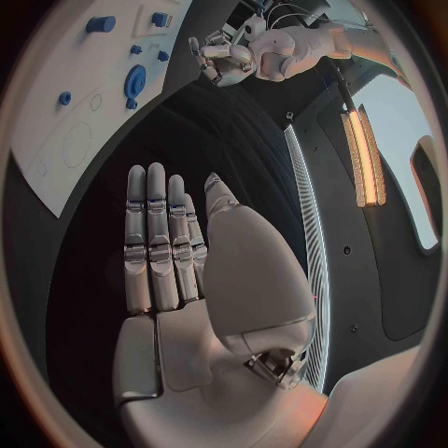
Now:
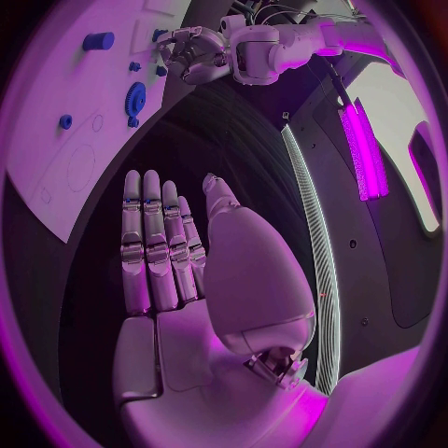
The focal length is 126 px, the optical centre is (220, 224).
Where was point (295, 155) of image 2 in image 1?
[296, 156]
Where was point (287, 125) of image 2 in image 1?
[290, 125]
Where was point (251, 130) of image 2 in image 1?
[253, 126]
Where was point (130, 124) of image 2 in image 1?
[128, 106]
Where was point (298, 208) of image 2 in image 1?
[295, 209]
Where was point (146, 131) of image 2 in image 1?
[144, 114]
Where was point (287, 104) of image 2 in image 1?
[292, 103]
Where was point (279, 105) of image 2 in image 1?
[283, 104]
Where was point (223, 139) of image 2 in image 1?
[224, 131]
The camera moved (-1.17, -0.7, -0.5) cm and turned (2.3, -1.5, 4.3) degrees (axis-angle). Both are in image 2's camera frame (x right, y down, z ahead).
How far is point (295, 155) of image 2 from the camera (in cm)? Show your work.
Match in image 1: (296, 156)
Lens distortion: too large to triangulate
Depth by eye ≈ 190.9 cm
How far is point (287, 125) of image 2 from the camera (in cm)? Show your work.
Match in image 1: (290, 125)
Lens distortion: too large to triangulate
Depth by eye ≈ 241.1 cm
